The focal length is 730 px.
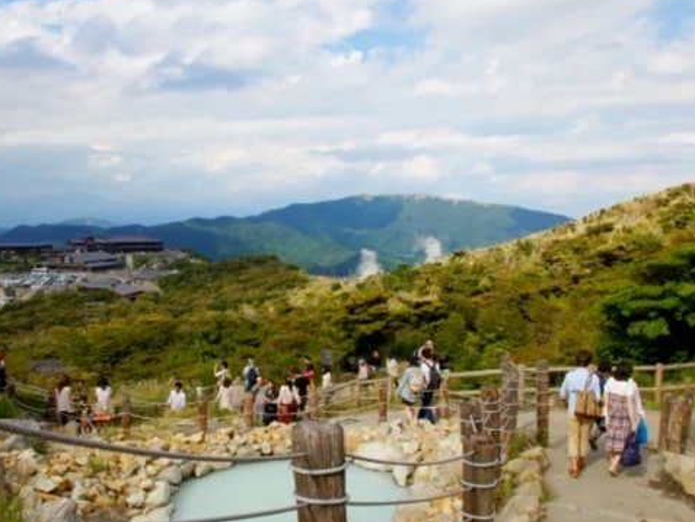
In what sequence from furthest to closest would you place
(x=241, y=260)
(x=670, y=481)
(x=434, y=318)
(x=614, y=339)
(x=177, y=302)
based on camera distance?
(x=241, y=260) > (x=177, y=302) > (x=434, y=318) > (x=614, y=339) > (x=670, y=481)

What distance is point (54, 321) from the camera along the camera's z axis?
41.0 m

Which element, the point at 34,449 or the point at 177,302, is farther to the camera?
the point at 177,302

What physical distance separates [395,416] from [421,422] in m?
1.81

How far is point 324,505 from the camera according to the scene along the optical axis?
2.57 metres

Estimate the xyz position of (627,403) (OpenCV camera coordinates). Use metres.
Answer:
(2.86, 1.45, 7.62)

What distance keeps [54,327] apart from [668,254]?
28.7 m

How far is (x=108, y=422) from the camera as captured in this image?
12252 mm

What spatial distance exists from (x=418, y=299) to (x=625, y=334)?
8.42 metres

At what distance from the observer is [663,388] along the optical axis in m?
12.1

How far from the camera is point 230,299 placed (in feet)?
143

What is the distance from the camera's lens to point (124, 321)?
99.7 ft

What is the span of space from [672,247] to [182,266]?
2483 inches

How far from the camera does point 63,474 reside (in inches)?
375

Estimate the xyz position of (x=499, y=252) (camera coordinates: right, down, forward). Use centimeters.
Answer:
(645, -34, 3137)

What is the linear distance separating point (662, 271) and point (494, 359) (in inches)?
154

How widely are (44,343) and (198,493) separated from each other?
21.0 m

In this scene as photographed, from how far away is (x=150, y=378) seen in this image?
22.5m

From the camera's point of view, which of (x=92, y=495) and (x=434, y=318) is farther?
(x=434, y=318)

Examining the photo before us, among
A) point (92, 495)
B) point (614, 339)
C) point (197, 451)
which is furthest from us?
point (614, 339)

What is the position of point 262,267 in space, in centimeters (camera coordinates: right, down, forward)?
(-730, 57, 6249)

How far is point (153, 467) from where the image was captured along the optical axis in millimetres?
11100

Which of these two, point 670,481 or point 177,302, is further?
point 177,302
